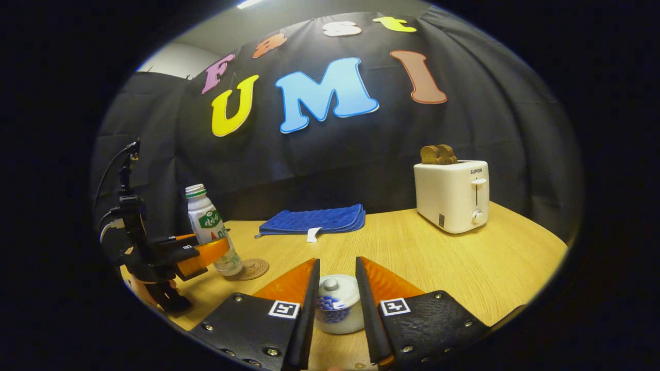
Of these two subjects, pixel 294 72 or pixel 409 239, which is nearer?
pixel 409 239

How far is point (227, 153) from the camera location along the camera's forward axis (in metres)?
0.575

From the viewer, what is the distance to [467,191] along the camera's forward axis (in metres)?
0.224

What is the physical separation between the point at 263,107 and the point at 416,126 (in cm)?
56.2

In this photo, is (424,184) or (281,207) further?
(281,207)

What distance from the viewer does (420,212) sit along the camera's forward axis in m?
0.420

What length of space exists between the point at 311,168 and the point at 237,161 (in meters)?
0.315

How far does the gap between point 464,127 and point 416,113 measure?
20.1cm

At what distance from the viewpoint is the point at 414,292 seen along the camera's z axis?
0.074 metres

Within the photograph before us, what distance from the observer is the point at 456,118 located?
42.4 centimetres

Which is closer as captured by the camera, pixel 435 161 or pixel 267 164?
pixel 435 161

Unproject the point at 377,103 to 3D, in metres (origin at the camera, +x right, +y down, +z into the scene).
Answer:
(0.159, -0.332, 0.475)

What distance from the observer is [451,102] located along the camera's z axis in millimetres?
416

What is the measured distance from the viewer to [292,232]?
466 mm

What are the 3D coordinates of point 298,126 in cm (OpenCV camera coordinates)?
(-11.2, -24.7, 52.5)

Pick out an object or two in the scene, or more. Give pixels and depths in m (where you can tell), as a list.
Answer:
- black cloth wall (155, 155)
- white toaster (453, 195): 0.243 m
- folded blue cloth (314, 220): 0.521 m
- teapot lid (336, 289)

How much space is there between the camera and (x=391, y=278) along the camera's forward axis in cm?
9.6

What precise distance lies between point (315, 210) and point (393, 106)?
0.510 m
